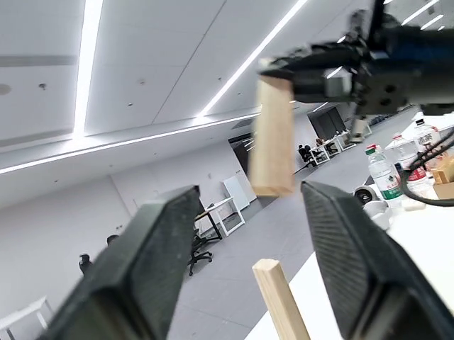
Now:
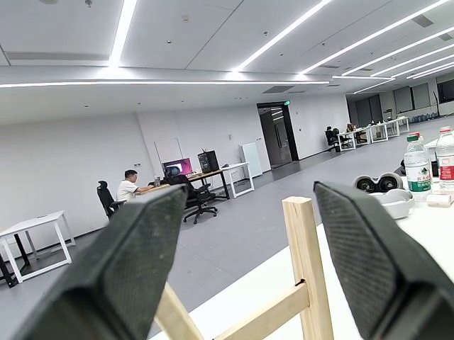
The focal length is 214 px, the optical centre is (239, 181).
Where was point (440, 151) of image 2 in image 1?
[399, 154]
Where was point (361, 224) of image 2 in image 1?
on the gripper
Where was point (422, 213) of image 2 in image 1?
[402, 220]
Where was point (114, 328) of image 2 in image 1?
on the gripper
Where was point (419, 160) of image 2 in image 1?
[383, 169]
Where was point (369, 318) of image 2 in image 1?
on the gripper
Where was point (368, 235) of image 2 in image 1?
on the gripper
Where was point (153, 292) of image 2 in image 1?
on the gripper
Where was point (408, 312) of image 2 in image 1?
on the gripper
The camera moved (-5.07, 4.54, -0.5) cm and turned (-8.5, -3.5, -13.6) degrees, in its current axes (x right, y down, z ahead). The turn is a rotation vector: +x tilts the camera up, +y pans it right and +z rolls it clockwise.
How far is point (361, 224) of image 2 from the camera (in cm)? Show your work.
Match in image 1: it moves with the camera, so can't triangulate
Depth ≈ 6.5 cm
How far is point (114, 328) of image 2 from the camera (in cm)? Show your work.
Match in image 1: it moves with the camera, so can't triangulate
Depth ≈ 5.2 cm
